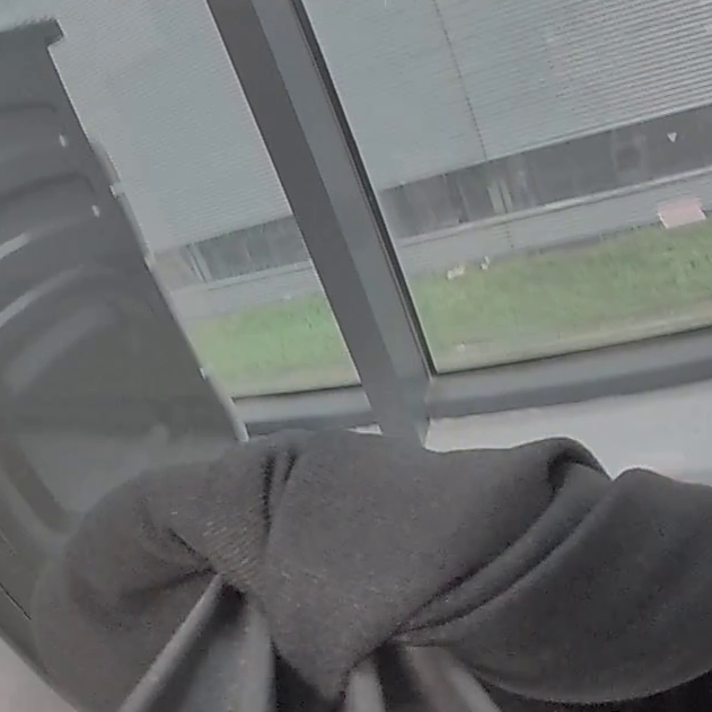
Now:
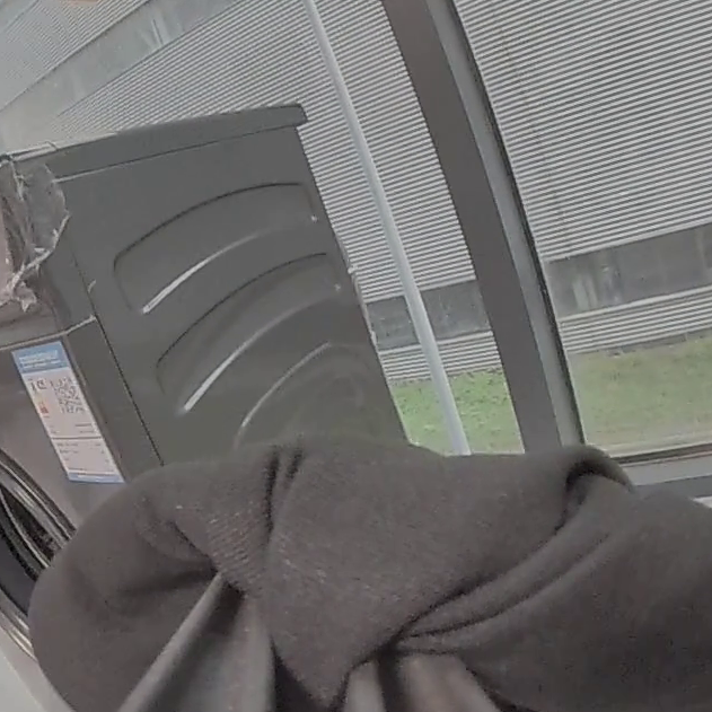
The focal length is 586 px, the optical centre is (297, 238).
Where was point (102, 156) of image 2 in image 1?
out of view
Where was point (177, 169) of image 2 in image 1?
out of view
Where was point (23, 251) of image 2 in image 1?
out of view
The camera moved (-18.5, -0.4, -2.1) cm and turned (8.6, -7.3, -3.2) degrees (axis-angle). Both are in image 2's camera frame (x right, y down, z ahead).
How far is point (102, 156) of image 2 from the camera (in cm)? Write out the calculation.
Match in image 1: out of view, so can't triangulate
Depth ≈ 42.8 cm
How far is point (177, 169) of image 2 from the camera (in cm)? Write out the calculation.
Match in image 1: out of view, so can't triangulate
Depth ≈ 49.3 cm
